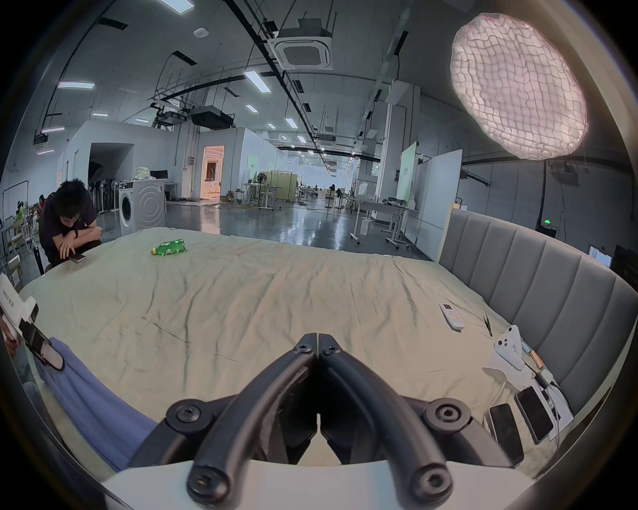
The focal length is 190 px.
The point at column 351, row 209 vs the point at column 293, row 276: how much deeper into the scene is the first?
About 6.12 meters

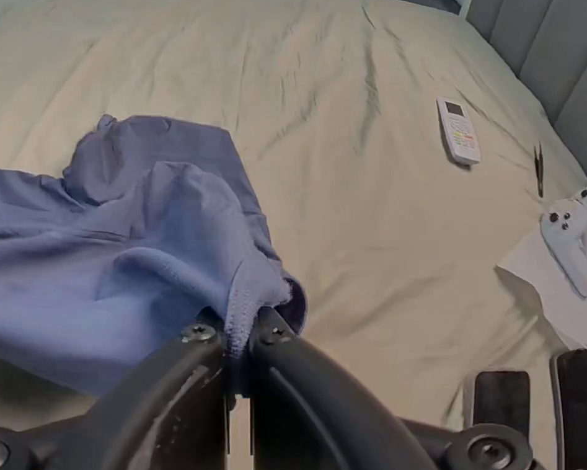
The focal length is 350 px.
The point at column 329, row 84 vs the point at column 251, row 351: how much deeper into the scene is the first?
About 0.41 meters

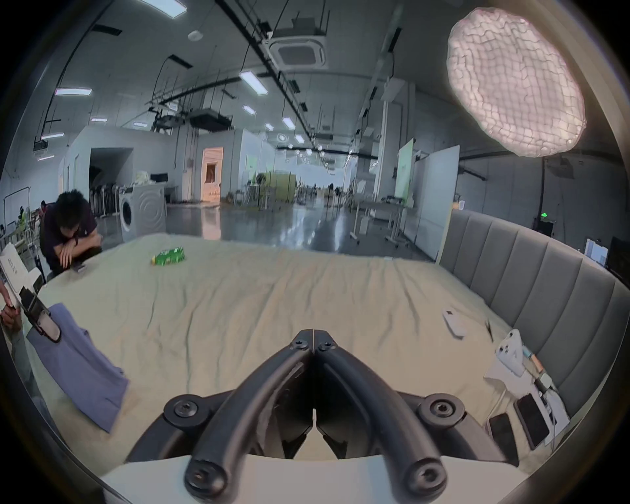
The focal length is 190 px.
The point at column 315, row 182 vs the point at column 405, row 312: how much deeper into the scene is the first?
About 6.33 meters

